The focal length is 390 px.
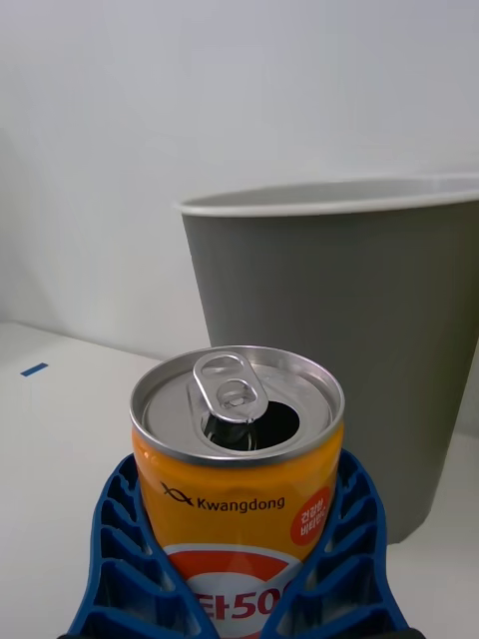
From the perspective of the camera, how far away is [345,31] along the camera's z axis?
0.28 m

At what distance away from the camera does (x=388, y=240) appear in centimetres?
16.8

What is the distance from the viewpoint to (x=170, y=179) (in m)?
0.44

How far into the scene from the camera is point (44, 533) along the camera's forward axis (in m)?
0.30

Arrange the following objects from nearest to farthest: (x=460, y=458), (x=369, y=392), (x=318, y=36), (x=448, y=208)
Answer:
(x=448, y=208) < (x=369, y=392) < (x=318, y=36) < (x=460, y=458)

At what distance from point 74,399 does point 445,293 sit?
44.1cm

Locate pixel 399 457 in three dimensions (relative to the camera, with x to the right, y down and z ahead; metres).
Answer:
(0.097, 0.082, 0.233)

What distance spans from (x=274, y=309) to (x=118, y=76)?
37.6cm

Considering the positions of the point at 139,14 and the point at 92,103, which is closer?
the point at 139,14

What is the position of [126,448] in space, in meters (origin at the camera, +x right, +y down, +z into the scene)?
(-0.112, 0.129, 0.390)

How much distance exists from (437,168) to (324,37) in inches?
5.14

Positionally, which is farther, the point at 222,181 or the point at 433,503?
the point at 222,181

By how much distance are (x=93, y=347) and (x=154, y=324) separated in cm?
14.3

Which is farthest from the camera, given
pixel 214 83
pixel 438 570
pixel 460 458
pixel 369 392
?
pixel 214 83

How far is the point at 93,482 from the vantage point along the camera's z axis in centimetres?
35.0

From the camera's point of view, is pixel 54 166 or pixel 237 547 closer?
pixel 237 547

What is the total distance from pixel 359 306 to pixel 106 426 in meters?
0.34

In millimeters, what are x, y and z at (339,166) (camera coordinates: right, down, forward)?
(85, -129, 325)

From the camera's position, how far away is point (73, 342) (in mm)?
659

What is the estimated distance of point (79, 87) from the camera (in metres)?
0.46

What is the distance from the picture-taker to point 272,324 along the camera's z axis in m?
0.20

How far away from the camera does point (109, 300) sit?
23.25 inches

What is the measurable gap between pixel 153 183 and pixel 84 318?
0.29 metres
